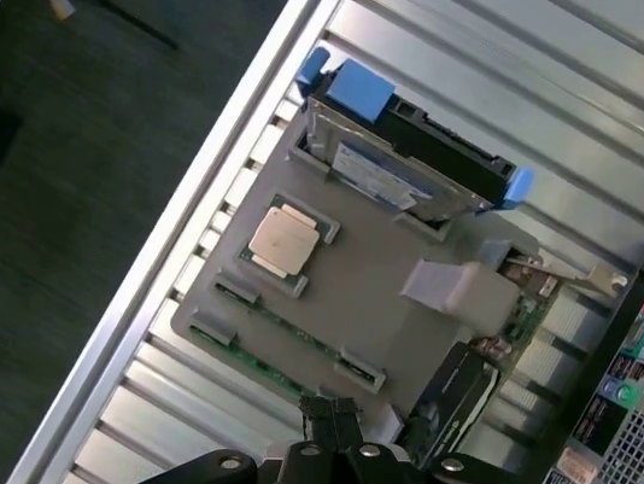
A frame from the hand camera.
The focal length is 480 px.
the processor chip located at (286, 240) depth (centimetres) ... 35.4
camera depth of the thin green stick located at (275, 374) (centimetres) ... 35.3
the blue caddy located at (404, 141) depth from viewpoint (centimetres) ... 22.2
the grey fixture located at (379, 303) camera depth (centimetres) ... 36.8
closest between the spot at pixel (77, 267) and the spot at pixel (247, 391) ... spot at pixel (247, 391)
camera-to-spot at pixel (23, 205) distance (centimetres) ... 119.7
